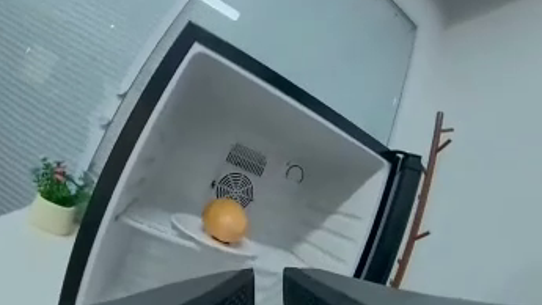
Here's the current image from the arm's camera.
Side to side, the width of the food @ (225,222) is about 2.6 inches.
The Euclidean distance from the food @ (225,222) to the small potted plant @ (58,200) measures 19.0 inches.
